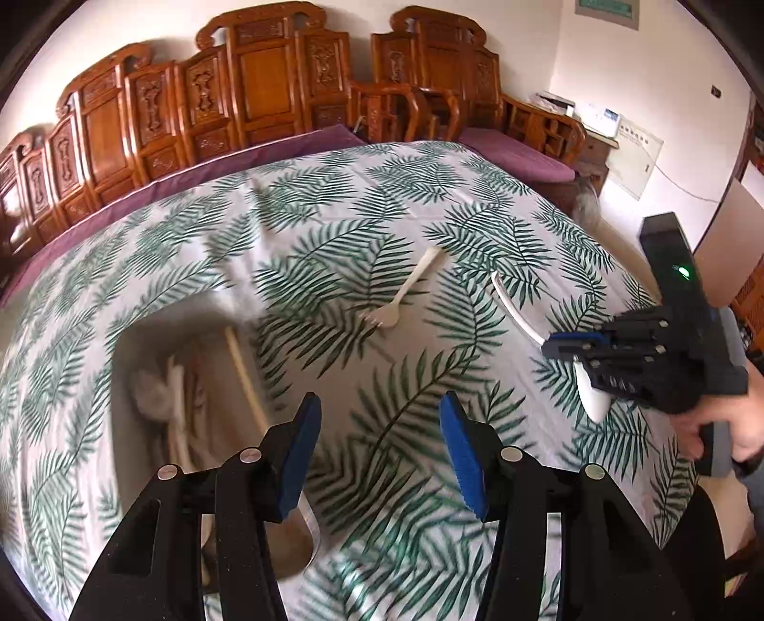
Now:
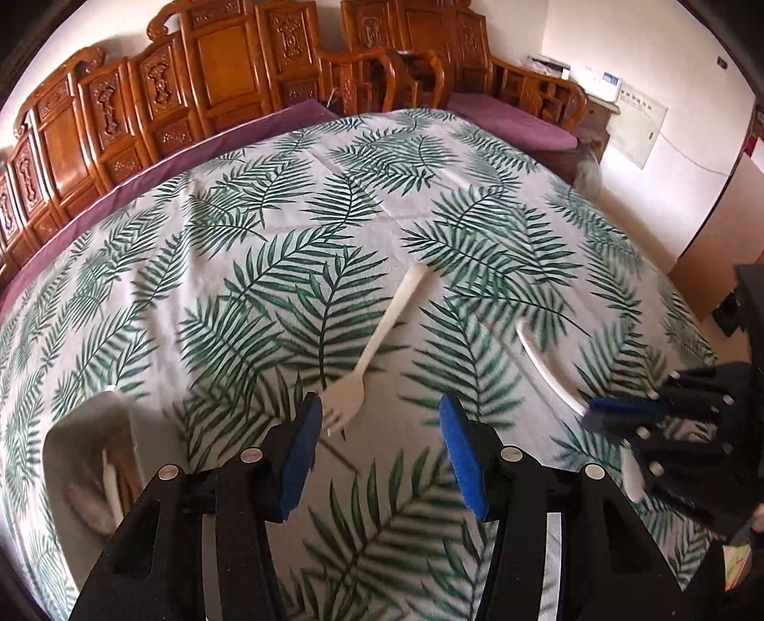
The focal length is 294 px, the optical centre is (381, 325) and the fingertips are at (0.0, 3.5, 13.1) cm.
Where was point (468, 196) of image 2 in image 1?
[471, 208]
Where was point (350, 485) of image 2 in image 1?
[388, 371]
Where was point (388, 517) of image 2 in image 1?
[415, 394]
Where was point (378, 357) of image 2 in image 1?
[407, 297]
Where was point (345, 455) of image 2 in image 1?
[385, 350]
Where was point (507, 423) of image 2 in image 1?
[495, 343]
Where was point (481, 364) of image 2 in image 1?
[477, 307]
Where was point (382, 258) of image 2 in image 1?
[410, 242]
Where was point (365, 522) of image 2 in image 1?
[398, 397]
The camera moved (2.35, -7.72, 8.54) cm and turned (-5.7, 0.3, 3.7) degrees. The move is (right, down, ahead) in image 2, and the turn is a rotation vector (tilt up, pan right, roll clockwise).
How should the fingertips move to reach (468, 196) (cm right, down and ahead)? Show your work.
In image 1: (471, 208)
Lens distortion: too large to triangulate
Estimated depth ≈ 29.3 cm
Right of the camera ≈ 9.6 cm
Down from the camera ≈ -14.3 cm
From the fingertips = (right, down, depth) - fingertips = (9.6, -14.3, 29.3) - (0.0, 3.5, 13.1) = (9.6, -17.8, 16.2) cm
Between the fingers? no
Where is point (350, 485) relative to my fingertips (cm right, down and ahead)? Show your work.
In image 1: (388, 371)
Lens distortion: too large to triangulate
Estimated depth ≈ 14.7 cm
Right of the camera ≈ -1.8 cm
Down from the camera ≈ 9.0 cm
From the fingertips = (right, down, depth) - fingertips = (-1.8, 9.0, 14.7) - (0.0, 3.5, 13.1) = (-1.8, 5.5, 1.6) cm
Between the fingers? no
